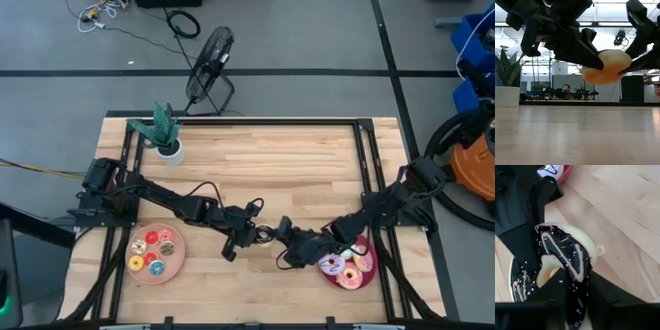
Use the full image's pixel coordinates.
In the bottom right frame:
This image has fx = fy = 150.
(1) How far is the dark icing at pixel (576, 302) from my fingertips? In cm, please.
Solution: 2.5 centimetres.
